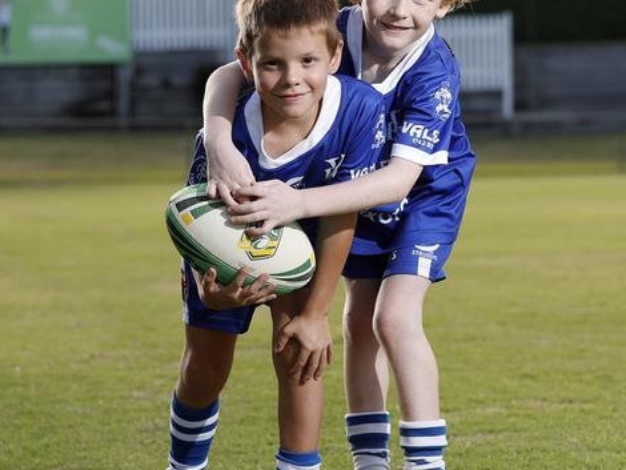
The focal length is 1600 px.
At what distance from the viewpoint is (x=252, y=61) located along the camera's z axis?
432cm

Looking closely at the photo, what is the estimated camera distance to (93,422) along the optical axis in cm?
636

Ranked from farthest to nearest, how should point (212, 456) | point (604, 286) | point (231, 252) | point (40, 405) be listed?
point (604, 286)
point (40, 405)
point (212, 456)
point (231, 252)

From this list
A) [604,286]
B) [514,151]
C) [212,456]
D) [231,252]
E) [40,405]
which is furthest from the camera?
[514,151]

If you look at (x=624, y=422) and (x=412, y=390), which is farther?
(x=624, y=422)

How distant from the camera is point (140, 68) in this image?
29.0 metres

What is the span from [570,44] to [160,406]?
23.1 metres

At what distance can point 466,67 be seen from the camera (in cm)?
2785

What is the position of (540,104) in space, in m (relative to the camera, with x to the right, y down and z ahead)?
(4.09, -2.35, 28.93)

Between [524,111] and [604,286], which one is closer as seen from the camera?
[604,286]

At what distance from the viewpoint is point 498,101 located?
28.0 metres

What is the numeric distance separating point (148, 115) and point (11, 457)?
23.7 metres

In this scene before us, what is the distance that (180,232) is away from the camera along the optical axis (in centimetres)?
431

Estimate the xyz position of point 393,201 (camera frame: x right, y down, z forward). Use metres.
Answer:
(0.23, -0.09, 4.49)

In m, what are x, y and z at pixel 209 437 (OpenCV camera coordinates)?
(-0.31, 0.61, 4.80)

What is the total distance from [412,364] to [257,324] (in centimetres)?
457

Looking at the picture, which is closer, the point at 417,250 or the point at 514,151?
the point at 417,250

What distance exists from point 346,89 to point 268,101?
0.24m

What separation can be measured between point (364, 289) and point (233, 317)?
2.02 ft

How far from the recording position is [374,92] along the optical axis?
14.8ft

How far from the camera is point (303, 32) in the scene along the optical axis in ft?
13.8

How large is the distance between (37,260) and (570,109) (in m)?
17.6

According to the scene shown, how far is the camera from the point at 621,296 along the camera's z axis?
995cm
